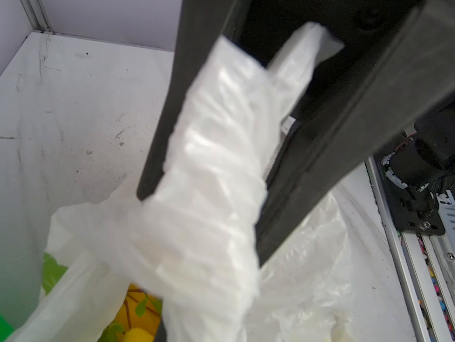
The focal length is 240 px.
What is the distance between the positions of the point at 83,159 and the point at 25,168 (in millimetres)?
90

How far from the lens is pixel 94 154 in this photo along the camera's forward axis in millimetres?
363

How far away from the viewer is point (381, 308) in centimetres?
35.9

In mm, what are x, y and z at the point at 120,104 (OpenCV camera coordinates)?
(-206, -119, 426)

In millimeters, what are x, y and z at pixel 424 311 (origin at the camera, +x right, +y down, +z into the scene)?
(265, 183, 380)

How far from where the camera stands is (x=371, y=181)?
1.553 ft

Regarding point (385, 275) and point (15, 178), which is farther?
point (385, 275)

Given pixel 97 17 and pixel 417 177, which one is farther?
pixel 97 17

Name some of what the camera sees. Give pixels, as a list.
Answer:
- knot [212, 177]

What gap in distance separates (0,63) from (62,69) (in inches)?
5.09

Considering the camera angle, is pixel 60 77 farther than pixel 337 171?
Yes

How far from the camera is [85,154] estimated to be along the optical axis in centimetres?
35.9

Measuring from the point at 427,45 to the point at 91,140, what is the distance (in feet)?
1.37

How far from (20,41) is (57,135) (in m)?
0.29

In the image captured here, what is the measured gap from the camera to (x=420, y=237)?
43.9 cm

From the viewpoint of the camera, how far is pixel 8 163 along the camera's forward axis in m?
0.32

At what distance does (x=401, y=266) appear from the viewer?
0.40 meters

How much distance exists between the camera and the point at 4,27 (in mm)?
418
